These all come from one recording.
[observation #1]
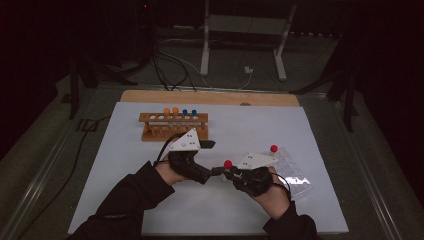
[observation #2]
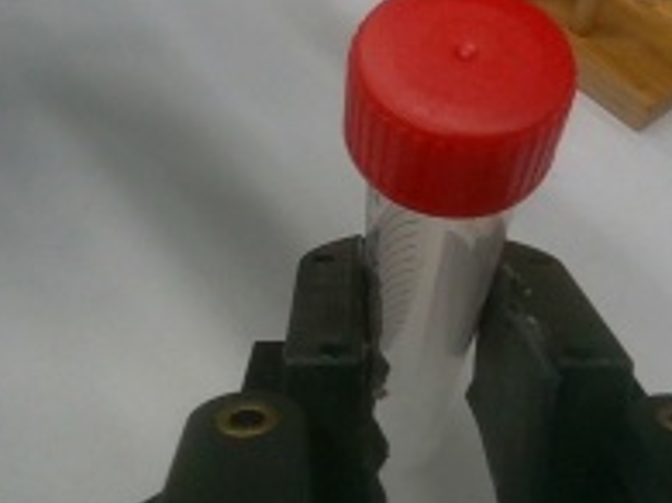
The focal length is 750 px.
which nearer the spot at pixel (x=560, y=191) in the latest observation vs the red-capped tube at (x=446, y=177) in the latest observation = The red-capped tube at (x=446, y=177) in the latest observation
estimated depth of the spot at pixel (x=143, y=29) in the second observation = 320 mm
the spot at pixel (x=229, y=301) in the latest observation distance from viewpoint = 244 mm
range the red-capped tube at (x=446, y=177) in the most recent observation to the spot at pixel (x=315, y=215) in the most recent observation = 206 mm
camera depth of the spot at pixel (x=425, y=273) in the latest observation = 79 mm
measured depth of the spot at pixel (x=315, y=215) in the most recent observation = 265 mm
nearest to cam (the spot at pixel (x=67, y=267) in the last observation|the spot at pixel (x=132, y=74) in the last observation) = The spot at pixel (x=67, y=267) in the last observation
